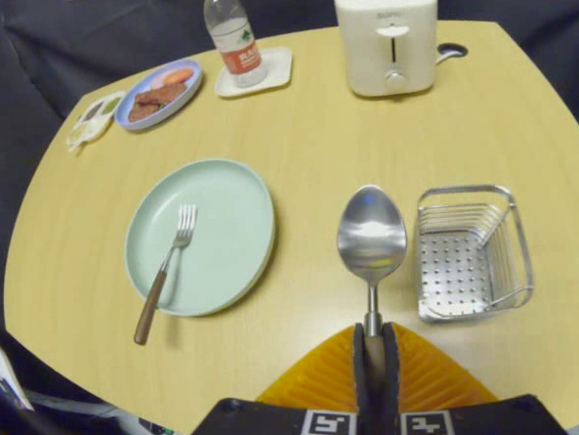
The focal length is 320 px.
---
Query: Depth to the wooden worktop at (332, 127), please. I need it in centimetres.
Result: about 40.3 cm
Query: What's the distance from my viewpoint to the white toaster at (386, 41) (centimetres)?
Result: about 30.1 cm
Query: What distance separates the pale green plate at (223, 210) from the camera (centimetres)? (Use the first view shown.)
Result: about 37.7 cm
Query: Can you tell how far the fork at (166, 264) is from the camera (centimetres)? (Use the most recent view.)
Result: about 34.1 cm
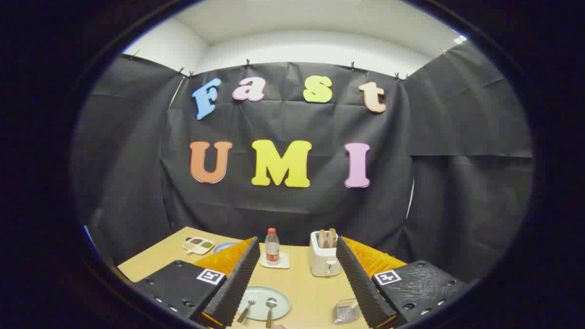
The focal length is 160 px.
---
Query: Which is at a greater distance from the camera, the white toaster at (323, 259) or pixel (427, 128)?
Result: pixel (427, 128)
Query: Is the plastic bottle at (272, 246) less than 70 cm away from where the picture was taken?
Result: yes
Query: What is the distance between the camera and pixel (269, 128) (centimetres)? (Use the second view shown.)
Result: about 94.9 cm
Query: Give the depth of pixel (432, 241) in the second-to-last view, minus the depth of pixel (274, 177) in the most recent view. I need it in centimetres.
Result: -64.0 cm
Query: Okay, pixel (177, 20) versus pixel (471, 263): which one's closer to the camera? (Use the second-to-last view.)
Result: pixel (471, 263)
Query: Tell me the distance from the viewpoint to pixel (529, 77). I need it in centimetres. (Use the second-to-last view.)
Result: about 34.8 cm
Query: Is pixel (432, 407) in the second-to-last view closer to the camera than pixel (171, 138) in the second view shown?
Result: yes
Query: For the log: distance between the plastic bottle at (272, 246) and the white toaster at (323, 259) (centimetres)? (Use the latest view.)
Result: about 22.2 cm
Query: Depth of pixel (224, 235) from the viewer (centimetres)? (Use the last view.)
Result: about 88.1 cm
